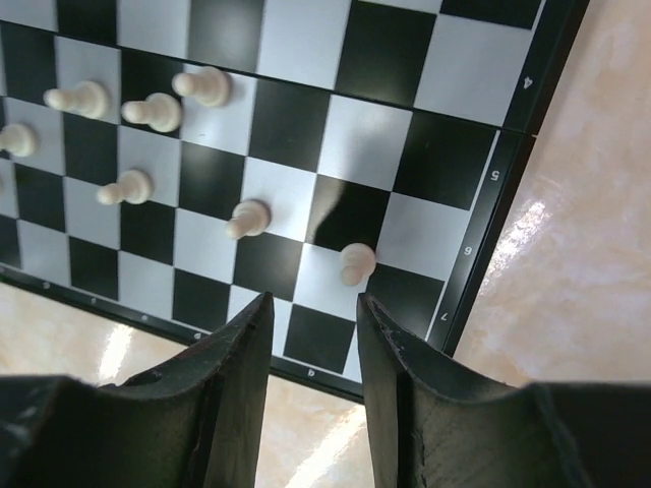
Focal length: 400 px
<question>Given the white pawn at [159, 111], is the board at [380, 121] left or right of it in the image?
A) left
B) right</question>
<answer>B</answer>
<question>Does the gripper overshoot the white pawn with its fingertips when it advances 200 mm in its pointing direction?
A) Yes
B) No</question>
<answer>A</answer>
